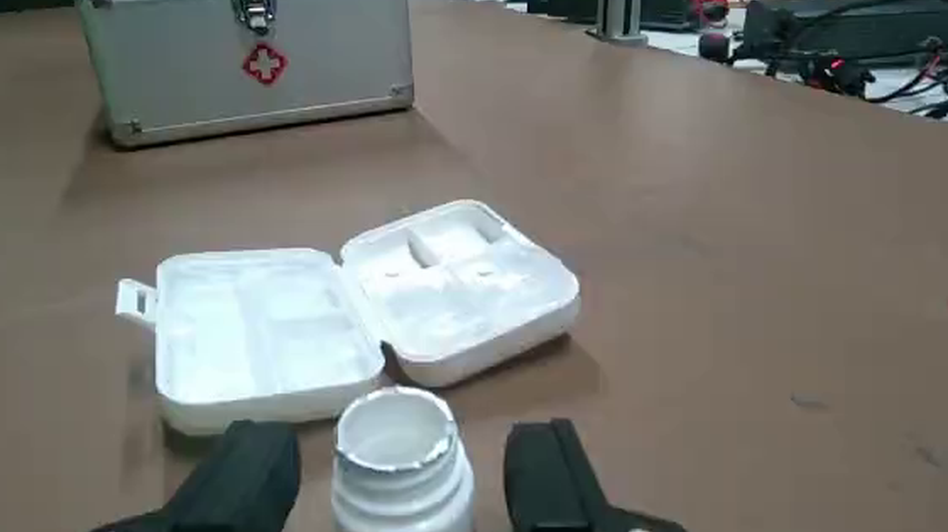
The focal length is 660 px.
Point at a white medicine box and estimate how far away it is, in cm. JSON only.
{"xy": [272, 333], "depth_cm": 24.8}
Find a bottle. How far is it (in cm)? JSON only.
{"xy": [403, 475], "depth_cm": 13.3}
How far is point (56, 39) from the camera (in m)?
1.12
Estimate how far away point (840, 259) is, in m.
0.31
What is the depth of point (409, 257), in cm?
30.5
